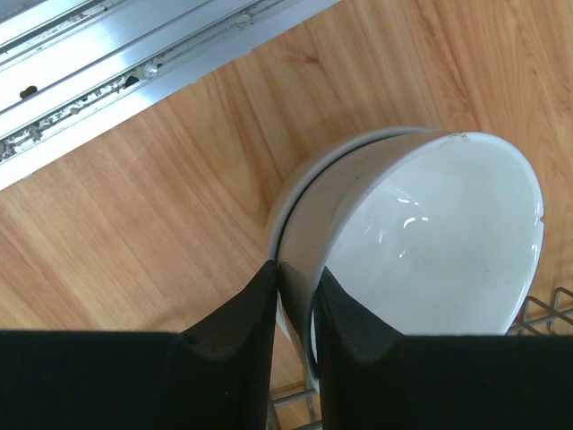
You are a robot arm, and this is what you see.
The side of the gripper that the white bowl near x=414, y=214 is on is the right.
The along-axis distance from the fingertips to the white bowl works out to 3.5 cm.
